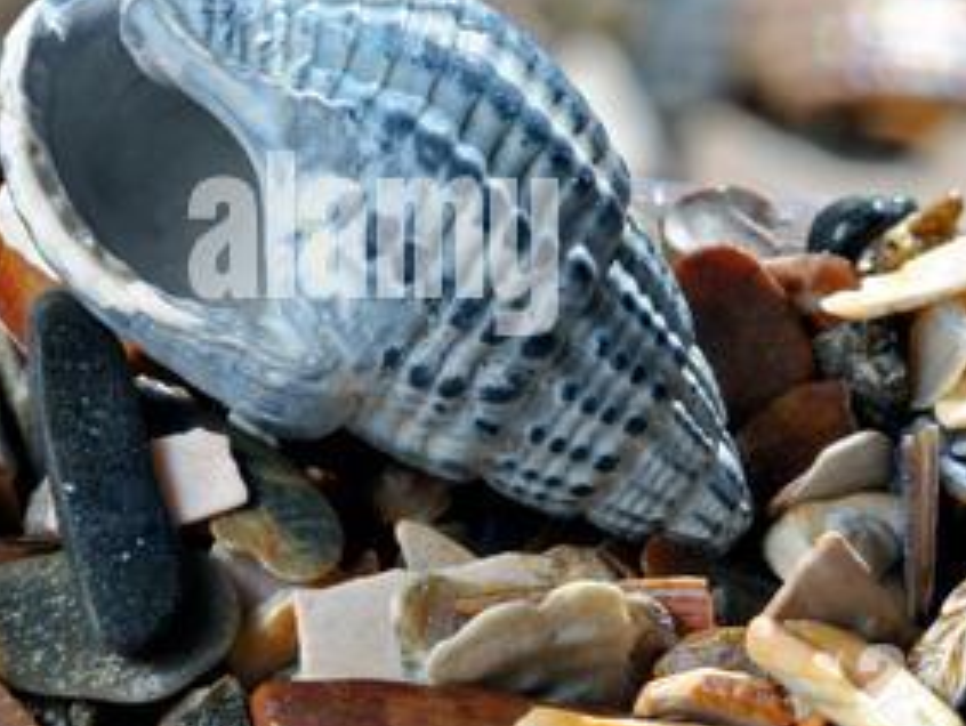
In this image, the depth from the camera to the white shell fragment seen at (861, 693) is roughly 7 cm.
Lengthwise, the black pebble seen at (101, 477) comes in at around 1 cm.
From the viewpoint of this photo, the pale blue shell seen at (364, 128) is 7 cm away.
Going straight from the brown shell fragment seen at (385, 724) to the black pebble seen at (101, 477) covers 1 cm.
